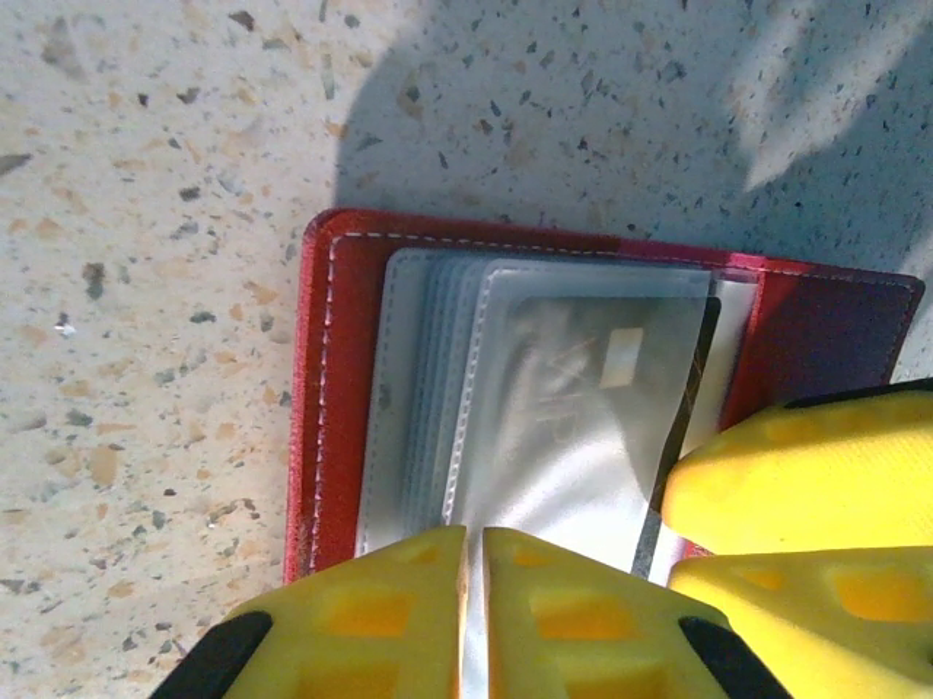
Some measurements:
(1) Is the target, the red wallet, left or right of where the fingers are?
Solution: Right.
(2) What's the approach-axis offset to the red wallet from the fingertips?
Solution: Approx. 6.3 centimeters.
